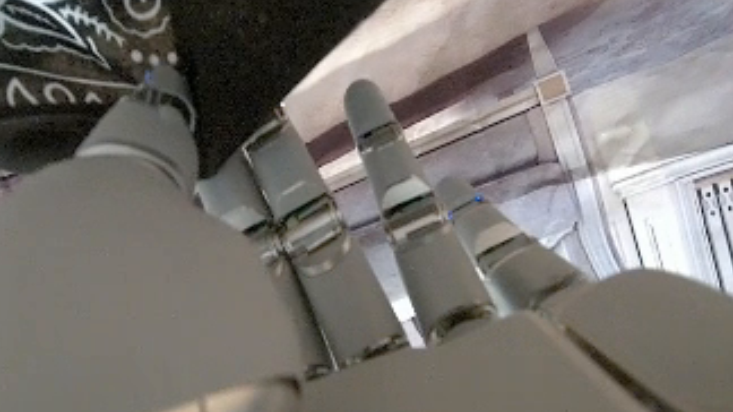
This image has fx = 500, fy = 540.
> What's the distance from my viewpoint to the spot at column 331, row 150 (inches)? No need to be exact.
25
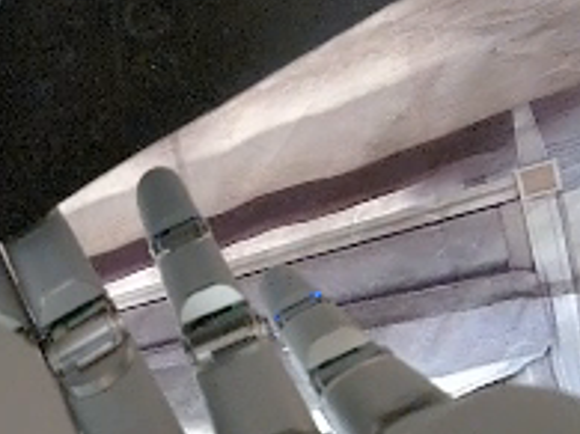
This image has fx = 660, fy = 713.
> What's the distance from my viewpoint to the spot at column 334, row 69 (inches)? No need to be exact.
28
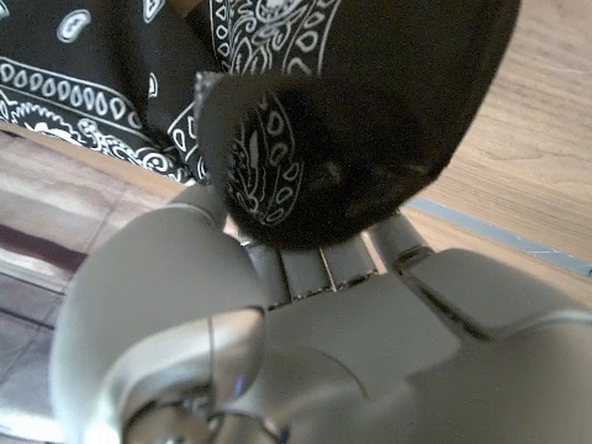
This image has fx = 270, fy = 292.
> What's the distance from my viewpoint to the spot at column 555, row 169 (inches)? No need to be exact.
8
